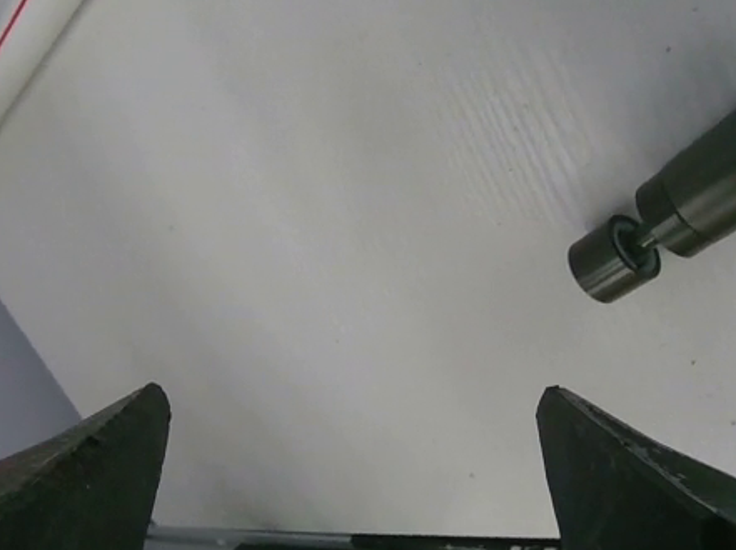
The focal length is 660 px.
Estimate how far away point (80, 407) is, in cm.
58.5
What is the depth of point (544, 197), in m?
0.227
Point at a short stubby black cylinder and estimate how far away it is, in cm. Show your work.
Pixel: (698, 197)
Edges: (667, 164), (714, 242)
Size in pixels = sqrt((714 - 667)**2 + (242 - 164)**2) = 91 px
Real size ~ 2.5 cm
Depth = focal length * real size / size in pixels = 660 * 2.5 / 91 = 18.1 cm
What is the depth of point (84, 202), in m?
0.404
